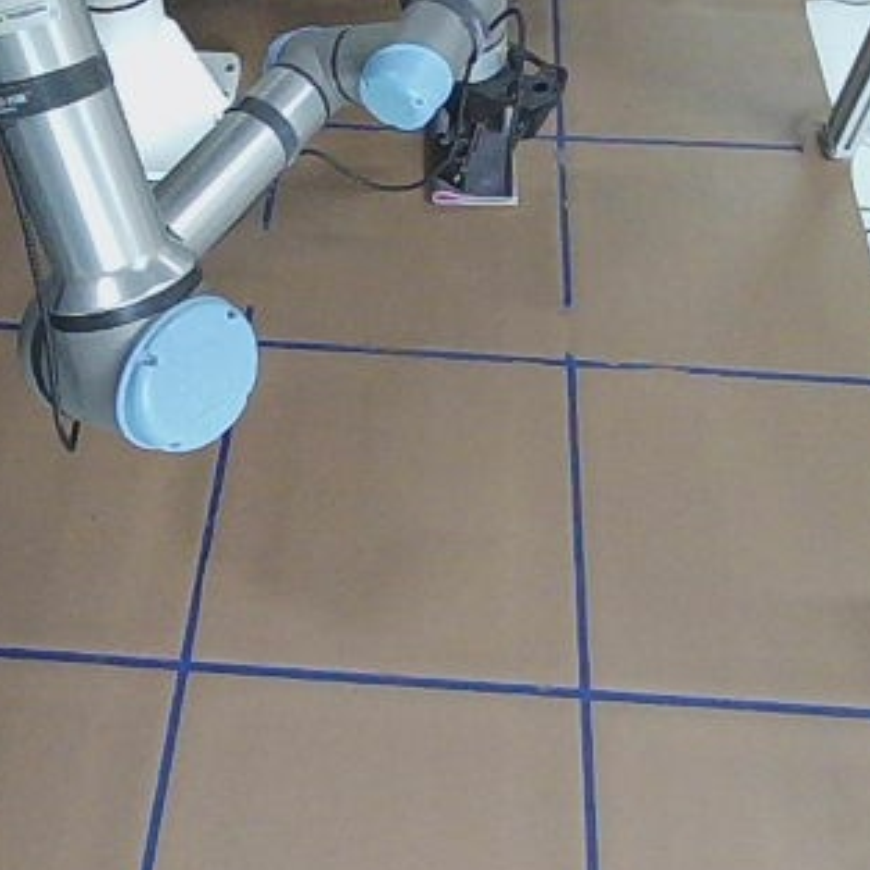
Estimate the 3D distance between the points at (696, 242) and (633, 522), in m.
0.435
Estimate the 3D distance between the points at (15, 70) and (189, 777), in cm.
65.1
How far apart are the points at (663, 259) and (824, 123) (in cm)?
34.3
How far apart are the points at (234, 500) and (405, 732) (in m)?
0.314
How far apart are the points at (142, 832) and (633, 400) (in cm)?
70.1
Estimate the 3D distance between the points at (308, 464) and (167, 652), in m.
0.256
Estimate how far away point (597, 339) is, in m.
1.258
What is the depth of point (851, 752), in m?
0.972
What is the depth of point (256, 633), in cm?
104.1
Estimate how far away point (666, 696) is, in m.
1.002
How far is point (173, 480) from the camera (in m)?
1.143
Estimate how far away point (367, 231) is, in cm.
135.2
